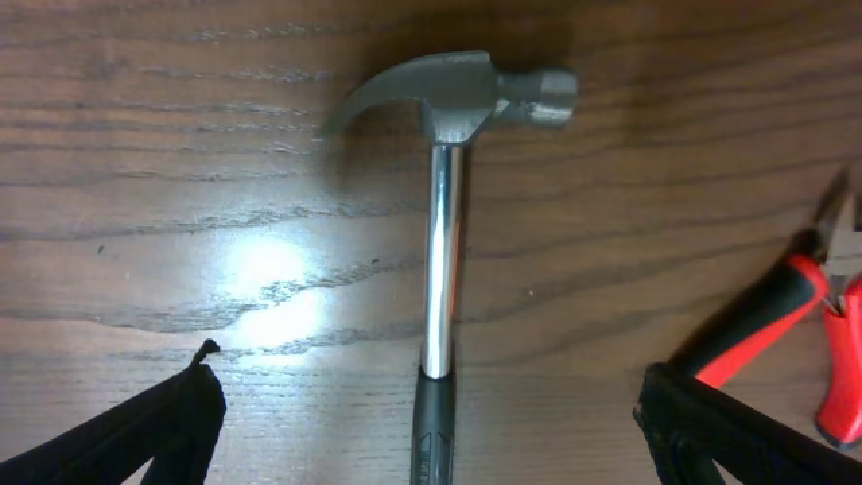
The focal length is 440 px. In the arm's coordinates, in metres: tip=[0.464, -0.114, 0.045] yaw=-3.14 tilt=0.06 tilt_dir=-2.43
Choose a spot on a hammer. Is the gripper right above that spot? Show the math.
Hammer: at (442, 231)
Spot straight below the gripper: (419, 281)
Error right in the image ≈ 0.006 m
Error up in the image ≈ 0.020 m
Image right, in the arm's axes = (cos(yaw), sin(yaw)) = (cos(-3.14), sin(-3.14)) = (-1.000, -0.002)
Image up, in the arm's axes = (-sin(yaw), cos(yaw)) = (0.002, -1.000)
Move = error right × image right + error up × image up = 0.006 × (-1.000, -0.002) + 0.020 × (0.002, -1.000) = (-0.006, -0.020) m
Goal = tip + move = (0.464, -0.114) + (-0.006, -0.020) = (0.458, -0.134) m
Length of the move = √((-0.006)² + (-0.020)²) = 0.021 m
Lined up (within 0.02 m)? 0.021 ≥ 0.02, so no
